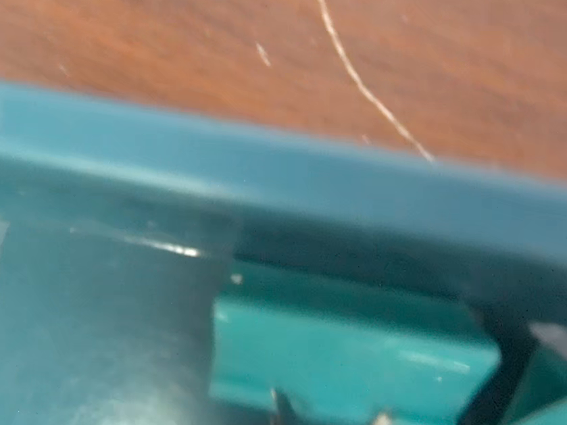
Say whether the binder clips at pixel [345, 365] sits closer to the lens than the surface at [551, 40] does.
Yes.

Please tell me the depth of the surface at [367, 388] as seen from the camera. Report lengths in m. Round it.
Its depth is about 0.09 meters.

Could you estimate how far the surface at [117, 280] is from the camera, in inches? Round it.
Its depth is about 4 inches.

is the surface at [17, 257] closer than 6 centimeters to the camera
No.

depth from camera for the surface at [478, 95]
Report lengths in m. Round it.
0.11 meters.

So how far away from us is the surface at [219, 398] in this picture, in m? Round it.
0.10 meters.

